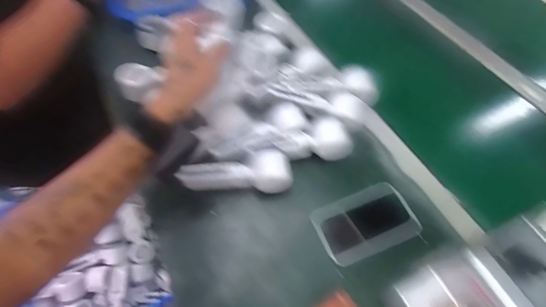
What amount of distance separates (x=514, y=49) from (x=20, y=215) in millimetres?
1660

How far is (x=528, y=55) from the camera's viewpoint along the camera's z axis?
1.196 metres

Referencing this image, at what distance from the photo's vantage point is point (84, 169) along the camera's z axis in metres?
0.326

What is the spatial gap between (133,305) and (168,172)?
1.793 ft

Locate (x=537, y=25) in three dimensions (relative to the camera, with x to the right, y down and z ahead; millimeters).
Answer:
(1059, -512, 1153)

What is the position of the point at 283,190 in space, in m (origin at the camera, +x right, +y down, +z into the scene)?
(0.017, 0.058, 0.455)

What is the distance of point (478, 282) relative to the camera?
11.35 inches

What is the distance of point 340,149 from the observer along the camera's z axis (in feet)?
1.572

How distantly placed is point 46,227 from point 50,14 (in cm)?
39.6

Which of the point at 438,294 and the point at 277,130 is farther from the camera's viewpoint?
the point at 277,130

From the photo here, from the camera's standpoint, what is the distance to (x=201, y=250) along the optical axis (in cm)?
42.9

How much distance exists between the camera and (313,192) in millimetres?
472

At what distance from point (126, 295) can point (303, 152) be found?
59.4 cm

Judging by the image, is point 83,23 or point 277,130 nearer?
point 277,130

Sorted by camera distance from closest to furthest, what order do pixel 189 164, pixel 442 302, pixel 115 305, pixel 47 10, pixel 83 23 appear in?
pixel 442 302, pixel 189 164, pixel 47 10, pixel 83 23, pixel 115 305

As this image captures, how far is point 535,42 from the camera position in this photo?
3.842ft

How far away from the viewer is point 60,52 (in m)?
0.612

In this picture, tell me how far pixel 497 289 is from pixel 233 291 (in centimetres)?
30.4

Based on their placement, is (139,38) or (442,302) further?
(139,38)

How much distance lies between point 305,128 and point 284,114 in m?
0.043

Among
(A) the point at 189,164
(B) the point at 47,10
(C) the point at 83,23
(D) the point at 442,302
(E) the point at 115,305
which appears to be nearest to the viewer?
(D) the point at 442,302

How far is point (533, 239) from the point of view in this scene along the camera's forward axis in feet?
0.986

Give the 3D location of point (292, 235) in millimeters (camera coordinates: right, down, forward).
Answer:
(29, 122, 428)
